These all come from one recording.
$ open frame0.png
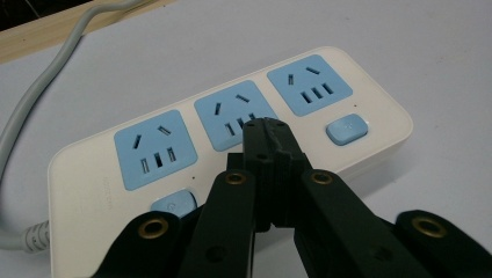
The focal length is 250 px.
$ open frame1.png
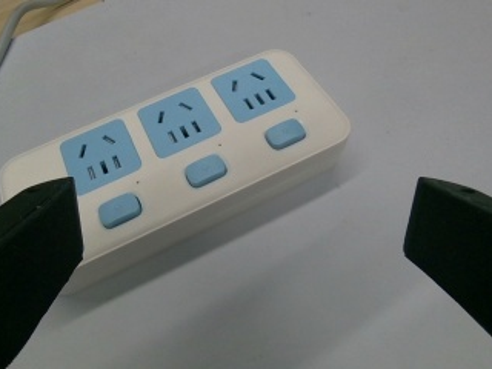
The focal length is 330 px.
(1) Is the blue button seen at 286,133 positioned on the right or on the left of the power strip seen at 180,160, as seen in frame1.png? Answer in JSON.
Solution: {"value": "right"}
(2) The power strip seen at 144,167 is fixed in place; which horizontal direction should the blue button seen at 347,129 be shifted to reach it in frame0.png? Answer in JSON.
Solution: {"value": "left"}
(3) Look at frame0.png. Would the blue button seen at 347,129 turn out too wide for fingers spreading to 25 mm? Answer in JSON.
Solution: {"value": false}
